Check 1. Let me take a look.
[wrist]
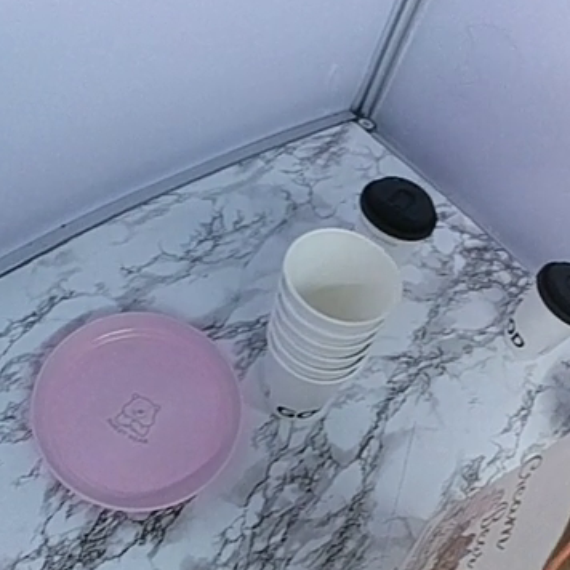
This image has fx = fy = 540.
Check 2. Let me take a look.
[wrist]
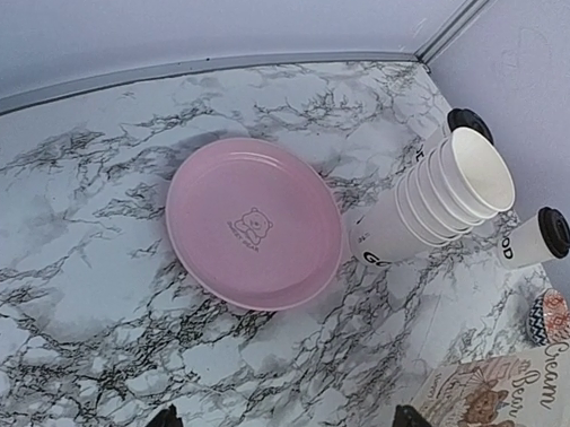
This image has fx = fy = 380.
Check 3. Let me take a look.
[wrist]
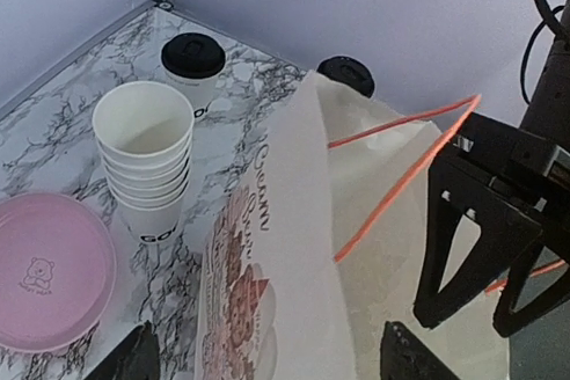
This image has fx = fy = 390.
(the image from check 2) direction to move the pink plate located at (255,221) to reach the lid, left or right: right
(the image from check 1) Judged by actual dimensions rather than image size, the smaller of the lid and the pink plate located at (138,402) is the lid.
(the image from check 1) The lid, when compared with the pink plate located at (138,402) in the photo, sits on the right.
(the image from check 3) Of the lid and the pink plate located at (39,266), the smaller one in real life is the lid.
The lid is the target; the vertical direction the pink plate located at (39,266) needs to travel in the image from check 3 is up.
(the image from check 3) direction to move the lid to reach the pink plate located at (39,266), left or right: left
